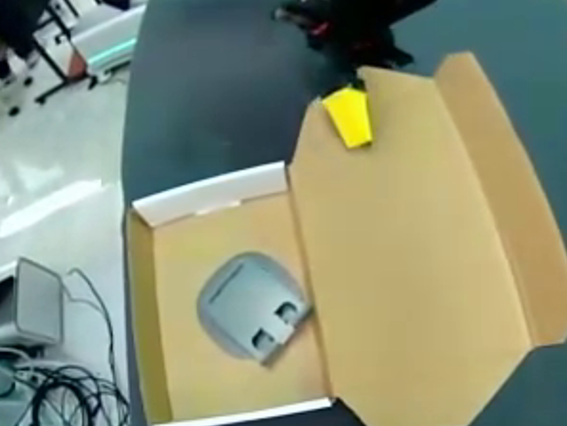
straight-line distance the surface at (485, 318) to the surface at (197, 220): 26.4 centimetres.
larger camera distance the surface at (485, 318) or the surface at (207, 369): The surface at (207, 369).
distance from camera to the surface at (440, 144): 28.7 centimetres.
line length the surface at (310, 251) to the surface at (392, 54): 18.1 centimetres.
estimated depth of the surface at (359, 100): 28.3 centimetres.
